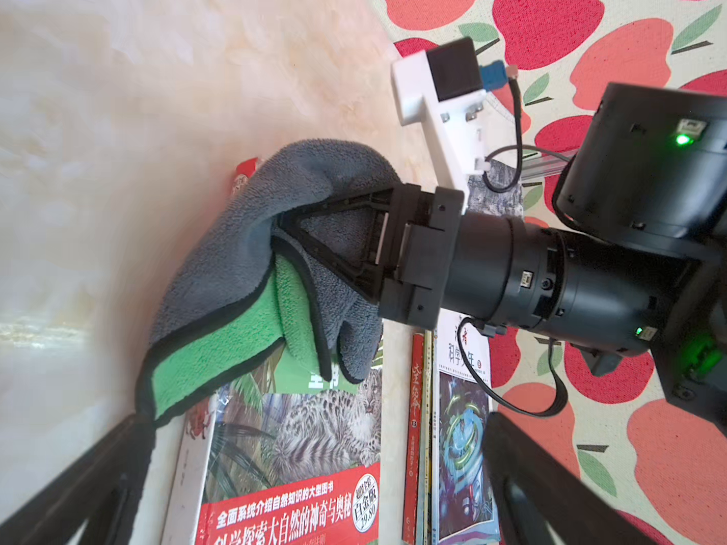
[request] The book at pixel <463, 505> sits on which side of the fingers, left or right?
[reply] right
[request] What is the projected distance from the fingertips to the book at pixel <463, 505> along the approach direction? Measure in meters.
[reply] 0.163 meters
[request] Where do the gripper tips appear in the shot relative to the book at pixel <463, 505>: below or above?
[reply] above
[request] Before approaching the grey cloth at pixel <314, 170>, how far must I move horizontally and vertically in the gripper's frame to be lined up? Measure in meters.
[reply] 0.002 meters left, 0.032 meters up
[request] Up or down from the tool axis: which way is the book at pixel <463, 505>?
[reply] down
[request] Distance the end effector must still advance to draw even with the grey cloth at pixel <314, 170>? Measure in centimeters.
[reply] 12.1 centimeters
